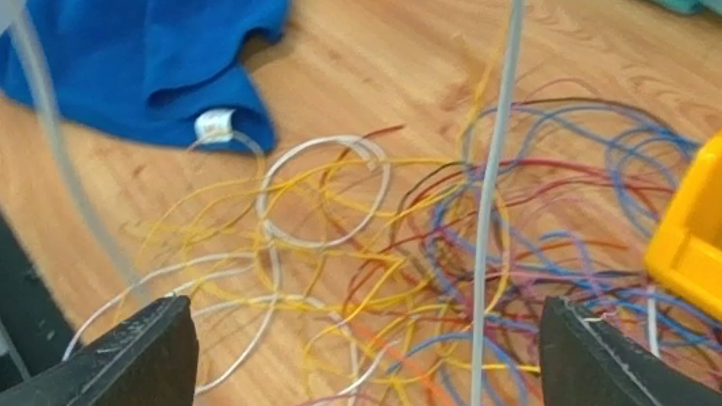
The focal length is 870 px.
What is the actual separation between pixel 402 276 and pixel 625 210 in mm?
133

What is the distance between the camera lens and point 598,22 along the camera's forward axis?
0.606 meters

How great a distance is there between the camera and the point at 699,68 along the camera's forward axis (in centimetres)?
56.0

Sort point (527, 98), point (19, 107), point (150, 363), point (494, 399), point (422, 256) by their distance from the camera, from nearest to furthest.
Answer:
point (150, 363) → point (494, 399) → point (422, 256) → point (527, 98) → point (19, 107)

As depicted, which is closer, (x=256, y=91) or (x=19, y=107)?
(x=256, y=91)

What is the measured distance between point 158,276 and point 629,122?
12.00 inches

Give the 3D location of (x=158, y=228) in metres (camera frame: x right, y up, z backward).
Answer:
(-0.129, -0.016, -0.557)

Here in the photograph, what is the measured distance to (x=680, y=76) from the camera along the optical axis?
1.834 feet

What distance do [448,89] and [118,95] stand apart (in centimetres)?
23.8

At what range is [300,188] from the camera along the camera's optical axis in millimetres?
556

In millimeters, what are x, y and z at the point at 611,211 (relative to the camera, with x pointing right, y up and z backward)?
(144, -5, -499)

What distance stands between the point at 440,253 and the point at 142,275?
0.600 ft

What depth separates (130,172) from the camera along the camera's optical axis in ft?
1.952

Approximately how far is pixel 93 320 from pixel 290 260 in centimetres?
12.2

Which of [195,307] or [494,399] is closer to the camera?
[494,399]

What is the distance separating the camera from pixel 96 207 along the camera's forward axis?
579 mm

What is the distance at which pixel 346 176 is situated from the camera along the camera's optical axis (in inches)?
21.87

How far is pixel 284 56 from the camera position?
0.645 metres

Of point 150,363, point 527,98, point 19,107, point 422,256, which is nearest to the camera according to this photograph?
point 150,363

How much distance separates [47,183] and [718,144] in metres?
0.432

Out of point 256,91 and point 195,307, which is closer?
point 195,307

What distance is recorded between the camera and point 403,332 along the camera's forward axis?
1.551 ft

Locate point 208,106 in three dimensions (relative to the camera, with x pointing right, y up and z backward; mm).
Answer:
(-104, 66, -601)
